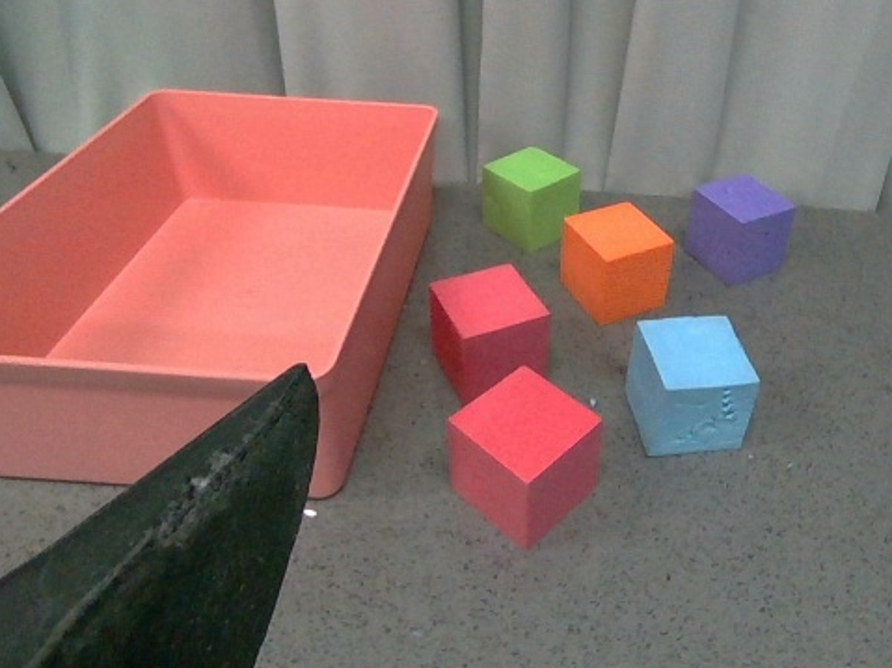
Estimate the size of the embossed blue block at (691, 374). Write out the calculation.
Actual size: about 8.2 cm
Opposite edges: (686, 316), (698, 451)
Size in the image = sqrt((698 - 686)^2 + (451 - 316)^2) = 136 px
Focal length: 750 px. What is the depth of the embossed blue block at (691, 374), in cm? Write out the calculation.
Depth = focal length * actual size / size in the image = 750 * 8.2 / 136 = 45.2 cm
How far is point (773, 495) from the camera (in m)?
0.430
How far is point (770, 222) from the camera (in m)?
0.589
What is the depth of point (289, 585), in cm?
36.7
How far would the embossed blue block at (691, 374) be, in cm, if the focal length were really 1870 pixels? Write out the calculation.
Depth = focal length * actual size / size in the image = 1870 * 8.2 / 136 = 112.7 cm
